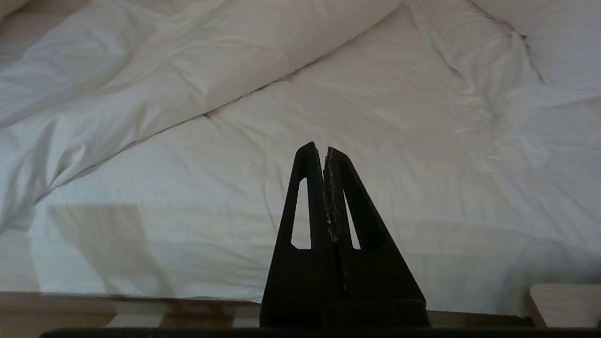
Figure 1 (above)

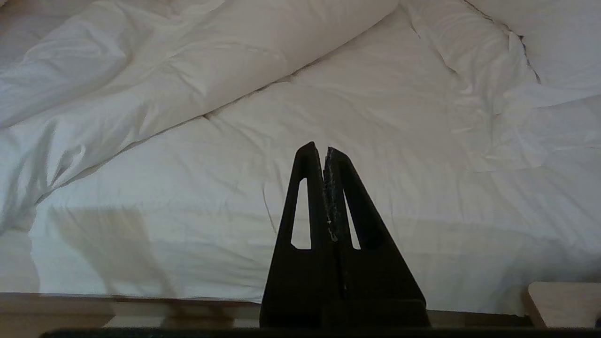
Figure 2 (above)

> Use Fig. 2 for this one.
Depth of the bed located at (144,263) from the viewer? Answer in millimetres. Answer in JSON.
{"estimate_mm": 473}
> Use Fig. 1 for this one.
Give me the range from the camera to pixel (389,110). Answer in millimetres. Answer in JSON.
{"estimate_mm": 529}
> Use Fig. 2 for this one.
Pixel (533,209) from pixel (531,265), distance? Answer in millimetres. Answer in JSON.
{"estimate_mm": 77}
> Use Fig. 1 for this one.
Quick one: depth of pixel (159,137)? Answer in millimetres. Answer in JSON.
{"estimate_mm": 477}
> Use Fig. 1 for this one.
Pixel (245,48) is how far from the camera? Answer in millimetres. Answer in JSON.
{"estimate_mm": 542}
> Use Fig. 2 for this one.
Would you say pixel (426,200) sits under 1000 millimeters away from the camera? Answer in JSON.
{"estimate": true}
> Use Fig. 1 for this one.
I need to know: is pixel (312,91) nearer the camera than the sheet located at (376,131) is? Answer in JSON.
{"estimate": false}
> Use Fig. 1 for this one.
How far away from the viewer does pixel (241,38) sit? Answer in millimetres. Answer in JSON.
{"estimate_mm": 545}
